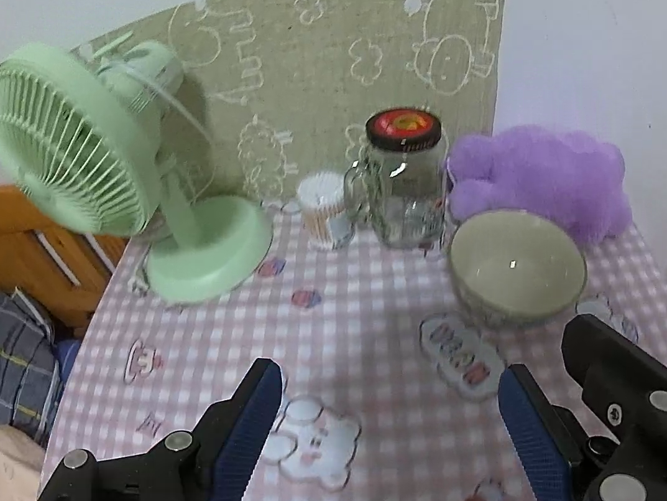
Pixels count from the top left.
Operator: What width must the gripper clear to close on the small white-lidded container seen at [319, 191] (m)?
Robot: I'd estimate 0.048 m.
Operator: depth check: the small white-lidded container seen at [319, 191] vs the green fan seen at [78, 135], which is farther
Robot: That would be the small white-lidded container.
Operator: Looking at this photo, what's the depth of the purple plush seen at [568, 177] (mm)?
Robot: Somewhere near 372 mm.
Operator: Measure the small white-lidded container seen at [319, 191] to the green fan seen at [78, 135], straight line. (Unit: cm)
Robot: Roughly 24.8 cm in a straight line.
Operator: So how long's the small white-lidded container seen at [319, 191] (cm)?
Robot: Somewhere around 8.7 cm.
